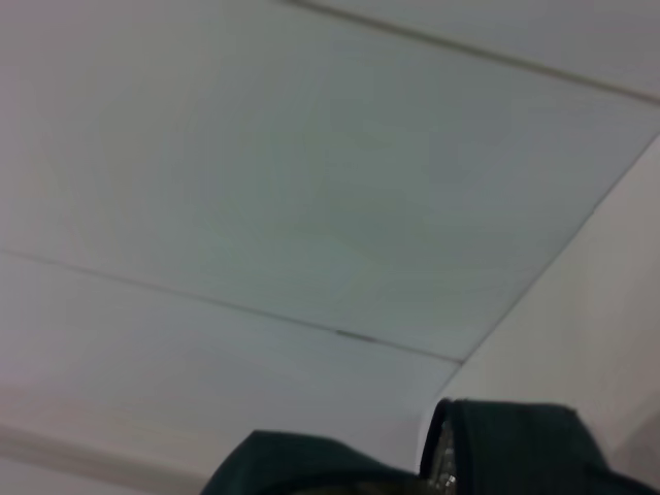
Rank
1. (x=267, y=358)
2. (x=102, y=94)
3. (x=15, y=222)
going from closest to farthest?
(x=102, y=94)
(x=15, y=222)
(x=267, y=358)

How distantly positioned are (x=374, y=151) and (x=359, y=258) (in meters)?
0.13

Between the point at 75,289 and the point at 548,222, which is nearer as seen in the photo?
the point at 548,222

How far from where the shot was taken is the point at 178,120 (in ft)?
1.51

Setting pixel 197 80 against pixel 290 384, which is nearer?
pixel 197 80

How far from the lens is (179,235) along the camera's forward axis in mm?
571

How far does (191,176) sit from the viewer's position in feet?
1.66

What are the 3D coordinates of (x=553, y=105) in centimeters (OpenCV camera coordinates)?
(14.0, -9.3, 40.6)

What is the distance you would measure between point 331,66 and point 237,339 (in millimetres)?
387

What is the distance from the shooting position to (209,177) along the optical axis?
1.653ft

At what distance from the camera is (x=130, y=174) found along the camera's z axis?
516 mm

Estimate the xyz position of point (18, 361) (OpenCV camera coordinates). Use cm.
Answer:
(-43.2, 15.2, 85.5)

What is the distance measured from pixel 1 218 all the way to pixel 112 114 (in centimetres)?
20.6

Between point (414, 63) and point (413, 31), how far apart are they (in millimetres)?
22

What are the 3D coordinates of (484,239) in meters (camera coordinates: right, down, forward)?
(0.122, -0.008, 0.516)

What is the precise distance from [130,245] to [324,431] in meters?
0.41

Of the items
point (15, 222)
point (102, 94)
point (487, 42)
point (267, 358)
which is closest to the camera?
point (487, 42)

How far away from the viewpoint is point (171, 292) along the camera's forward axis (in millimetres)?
648

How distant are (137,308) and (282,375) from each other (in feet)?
0.62

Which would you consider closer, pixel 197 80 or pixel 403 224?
pixel 197 80

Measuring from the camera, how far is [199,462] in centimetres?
107.1

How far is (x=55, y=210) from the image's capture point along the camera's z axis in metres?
0.57

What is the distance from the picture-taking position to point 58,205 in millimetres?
563
